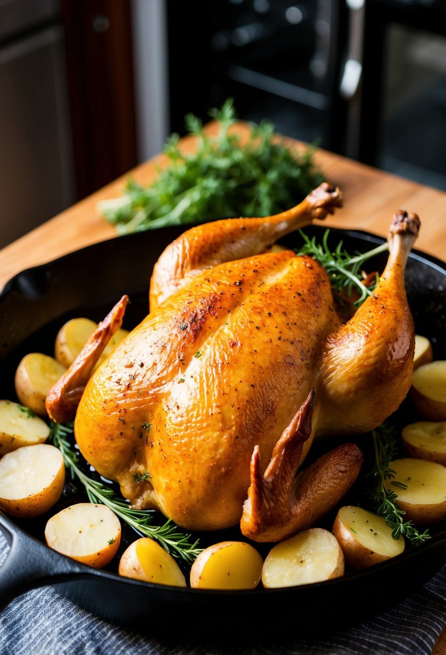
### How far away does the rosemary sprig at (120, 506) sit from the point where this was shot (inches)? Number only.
29.5

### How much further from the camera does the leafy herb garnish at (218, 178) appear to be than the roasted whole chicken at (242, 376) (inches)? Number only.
14.8

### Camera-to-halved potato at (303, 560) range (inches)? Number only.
27.1

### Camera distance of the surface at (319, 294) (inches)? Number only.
30.1

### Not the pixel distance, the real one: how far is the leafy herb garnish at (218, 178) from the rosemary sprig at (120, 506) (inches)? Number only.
16.6

